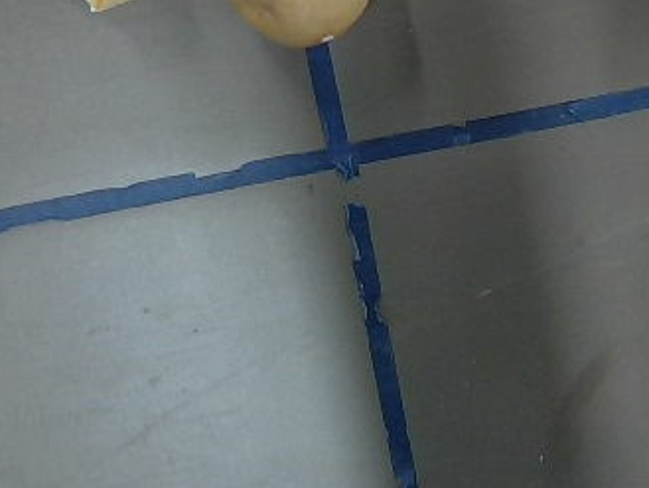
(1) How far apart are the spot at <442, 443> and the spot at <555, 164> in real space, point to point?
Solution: 14.0 centimeters
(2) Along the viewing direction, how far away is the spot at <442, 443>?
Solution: 42.8 centimeters
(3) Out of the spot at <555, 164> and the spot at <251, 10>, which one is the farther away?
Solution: the spot at <555, 164>
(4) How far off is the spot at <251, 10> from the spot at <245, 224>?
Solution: 10.2 centimeters
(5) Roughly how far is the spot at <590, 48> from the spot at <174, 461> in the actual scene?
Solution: 26.1 centimeters
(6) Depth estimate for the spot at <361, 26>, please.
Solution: 37.9 centimeters
